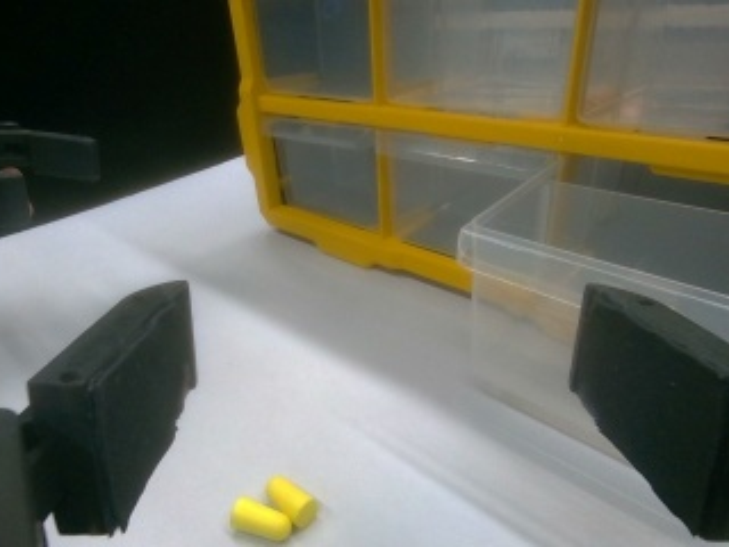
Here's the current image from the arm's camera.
How far is the surface at (92, 267) from where the picture was taken?
Estimated at 411 mm.
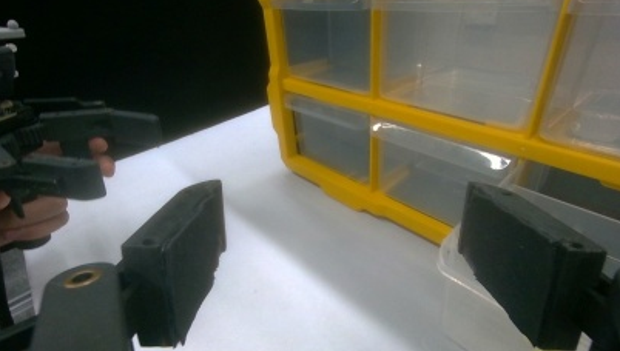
How far is the surface at (25, 173) from where the picture was taken?
Estimated at 192 mm.
